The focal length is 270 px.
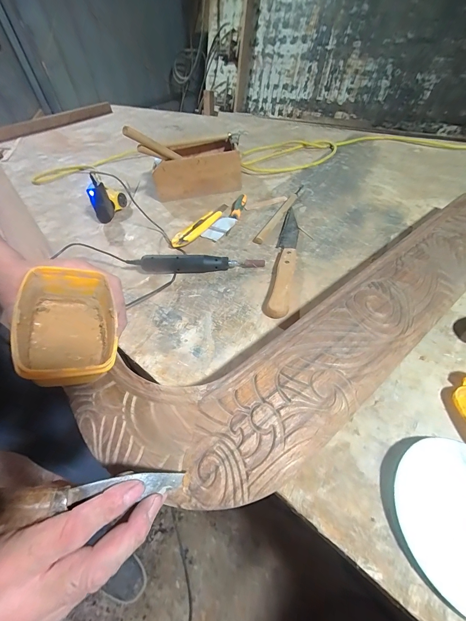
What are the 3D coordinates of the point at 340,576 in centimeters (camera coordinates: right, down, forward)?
(30.2, 75.1, 75.6)

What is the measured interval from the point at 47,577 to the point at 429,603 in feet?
0.814

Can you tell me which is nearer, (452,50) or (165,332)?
(165,332)

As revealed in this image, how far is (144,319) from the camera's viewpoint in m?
0.384

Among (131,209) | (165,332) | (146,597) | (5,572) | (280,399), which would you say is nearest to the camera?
(5,572)

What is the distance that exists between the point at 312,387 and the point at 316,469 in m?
0.070

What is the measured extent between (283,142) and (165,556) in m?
1.371

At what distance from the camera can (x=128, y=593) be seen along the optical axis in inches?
30.48

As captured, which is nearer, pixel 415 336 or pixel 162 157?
pixel 415 336

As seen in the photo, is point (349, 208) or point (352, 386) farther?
point (349, 208)

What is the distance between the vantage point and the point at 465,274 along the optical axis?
1.203 ft

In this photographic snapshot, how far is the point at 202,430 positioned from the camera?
234 mm

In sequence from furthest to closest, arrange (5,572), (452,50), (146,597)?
1. (452,50)
2. (146,597)
3. (5,572)

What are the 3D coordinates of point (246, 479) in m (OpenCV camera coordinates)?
(0.011, 0.139, 0.220)

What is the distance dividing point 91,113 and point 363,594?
7.787 feet

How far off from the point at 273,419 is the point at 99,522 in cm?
14.4

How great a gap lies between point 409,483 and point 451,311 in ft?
0.769

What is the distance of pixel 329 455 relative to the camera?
9.71 inches

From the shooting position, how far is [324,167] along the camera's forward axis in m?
0.700

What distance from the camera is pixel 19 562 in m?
0.152

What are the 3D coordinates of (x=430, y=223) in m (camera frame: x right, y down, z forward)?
(0.305, -0.134, 0.413)

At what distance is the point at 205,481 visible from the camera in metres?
0.219

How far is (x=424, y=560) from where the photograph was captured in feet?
0.629
